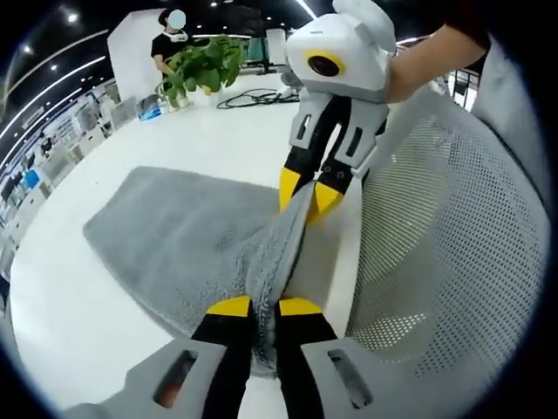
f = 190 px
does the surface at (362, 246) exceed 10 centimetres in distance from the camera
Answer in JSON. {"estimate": true}
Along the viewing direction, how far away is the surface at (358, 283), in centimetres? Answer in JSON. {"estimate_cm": 15.2}
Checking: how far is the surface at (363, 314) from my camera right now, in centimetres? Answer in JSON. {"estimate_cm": 12.5}
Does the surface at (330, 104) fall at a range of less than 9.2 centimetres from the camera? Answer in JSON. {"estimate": false}
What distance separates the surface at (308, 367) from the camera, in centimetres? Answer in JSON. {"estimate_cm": 4.4}
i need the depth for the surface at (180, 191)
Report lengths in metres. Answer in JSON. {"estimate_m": 0.234}
